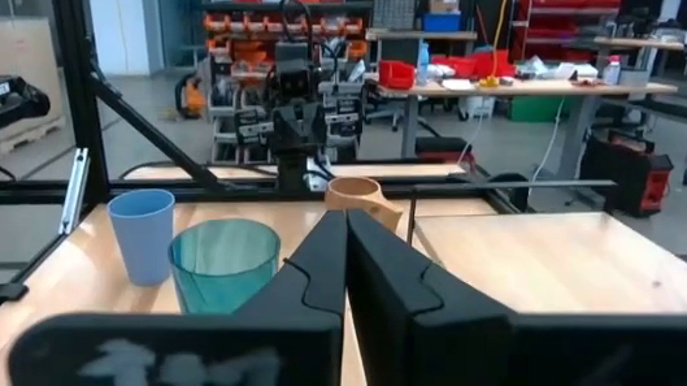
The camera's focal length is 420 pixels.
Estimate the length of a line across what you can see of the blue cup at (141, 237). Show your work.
Physical span: about 12.3 cm
Endpoints: (141, 190), (141, 285)
Span in the image = 285 - 190 = 95 px
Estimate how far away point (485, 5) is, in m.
4.650
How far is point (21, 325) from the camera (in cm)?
46.9
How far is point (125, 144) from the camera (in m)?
3.780
